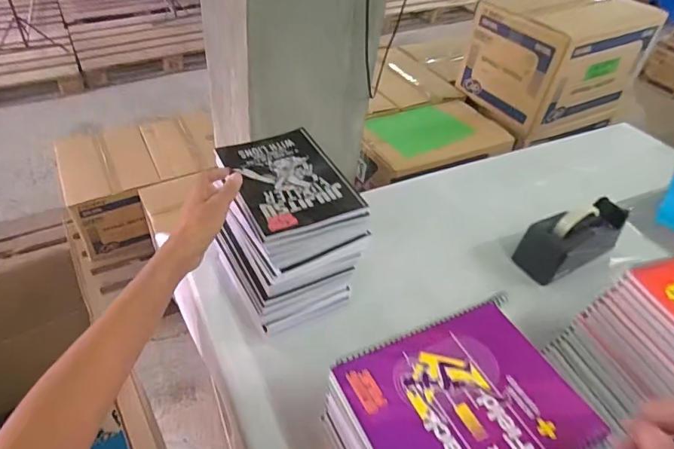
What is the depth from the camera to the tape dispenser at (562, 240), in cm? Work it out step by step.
Opposite edges: (516, 265), (628, 210)
Actual span across the view ≈ 22.2 cm
Apparent span = √((628 − 516)² + (265 − 210)²) = 125 px
Focal length ≈ 440 px
Depth = focal length × actual span ÷ apparent span = 440 × 22.2 ÷ 125 = 78.1 cm
